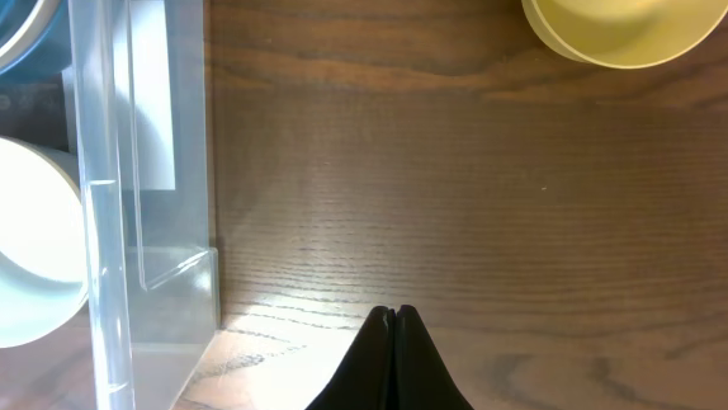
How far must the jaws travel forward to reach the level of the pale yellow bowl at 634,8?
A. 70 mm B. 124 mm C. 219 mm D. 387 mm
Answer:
C.
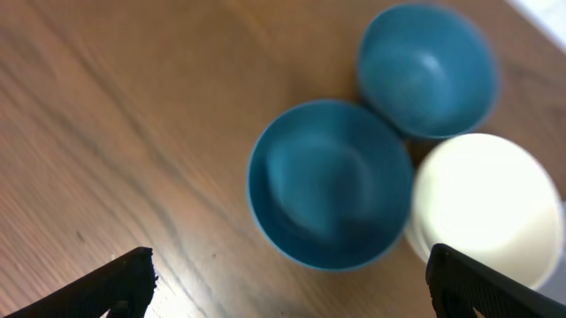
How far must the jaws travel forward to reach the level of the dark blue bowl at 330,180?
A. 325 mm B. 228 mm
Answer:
B.
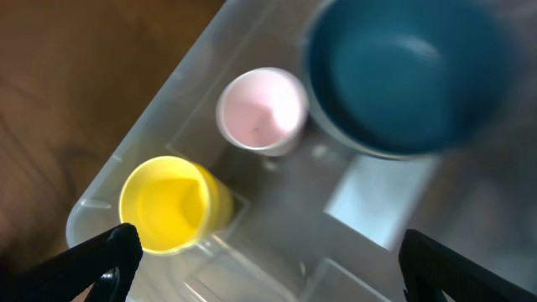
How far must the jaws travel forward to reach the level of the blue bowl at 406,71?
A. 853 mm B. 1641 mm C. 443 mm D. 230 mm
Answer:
D.
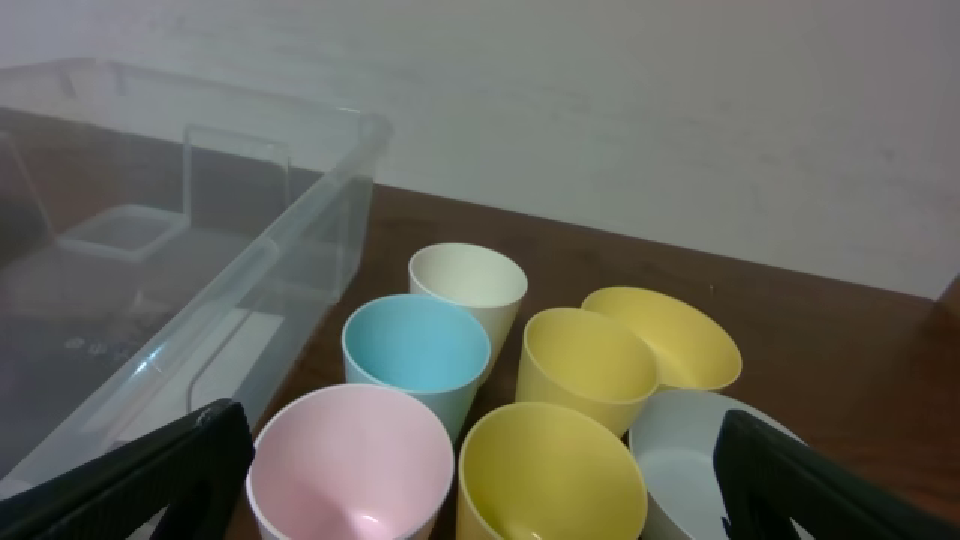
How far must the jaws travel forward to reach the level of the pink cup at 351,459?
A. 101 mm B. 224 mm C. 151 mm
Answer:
A.
